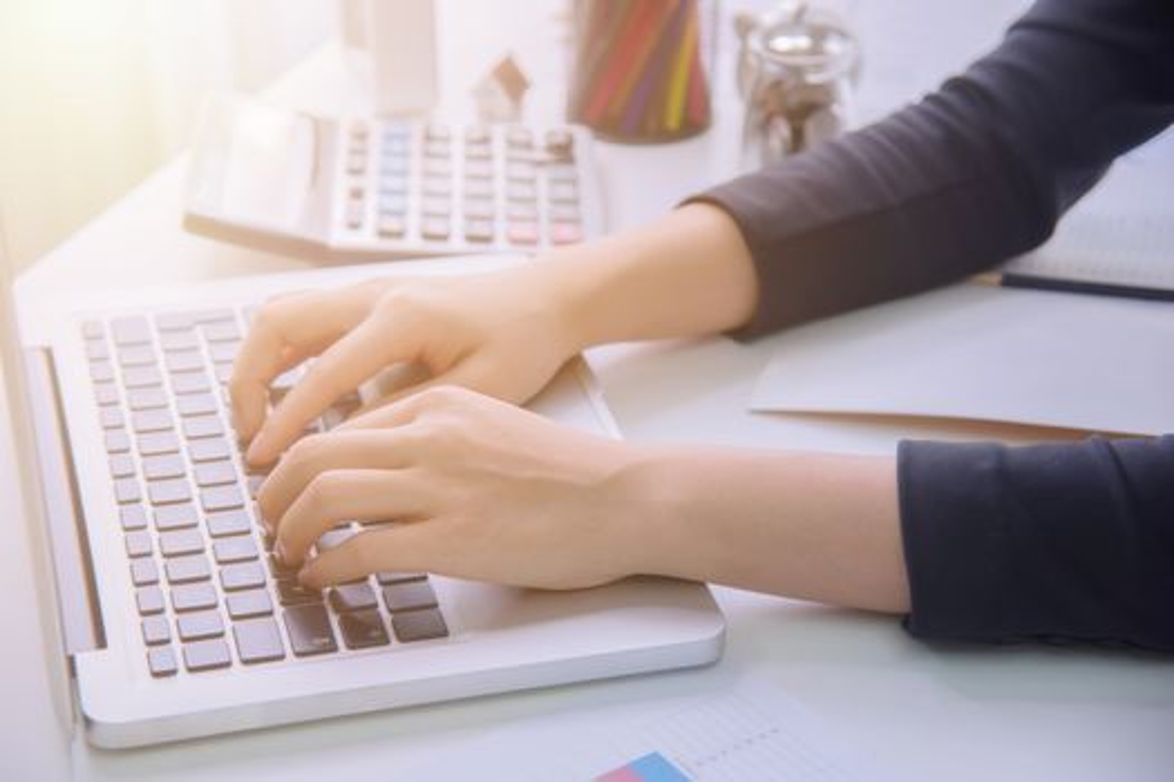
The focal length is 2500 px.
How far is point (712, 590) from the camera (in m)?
1.05
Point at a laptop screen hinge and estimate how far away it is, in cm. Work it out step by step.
Location: (63, 510)
Edge pixels: (34, 349), (86, 651)
Apparent size = sqrt((86 - 34)^2 + (651 - 349)^2) = 306 px
Actual size ≈ 12.8 cm
Depth = focal length * actual size / apparent size = 2500 * 12.8 / 306 = 104.6 cm
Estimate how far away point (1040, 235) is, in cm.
127.3
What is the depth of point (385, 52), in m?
1.42
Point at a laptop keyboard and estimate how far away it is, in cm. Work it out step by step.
Location: (218, 510)
Edge pixels: (101, 322), (307, 653)
Apparent size = sqrt((307 - 101)^2 + (653 - 322)^2) = 390 px
Actual size ≈ 16.3 cm
Depth = focal length * actual size / apparent size = 2500 * 16.3 / 390 = 104.5 cm
